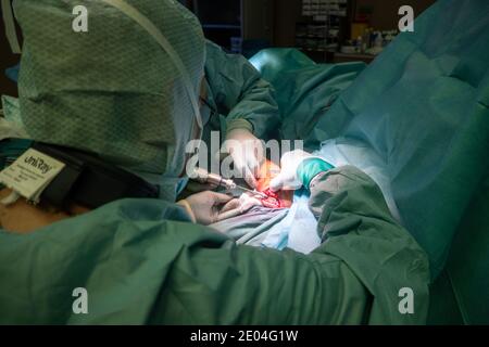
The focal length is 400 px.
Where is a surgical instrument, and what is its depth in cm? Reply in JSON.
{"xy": [222, 181], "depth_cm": 68.7}
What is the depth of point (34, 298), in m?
0.366
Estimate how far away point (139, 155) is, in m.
0.484
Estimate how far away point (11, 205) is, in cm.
44.8
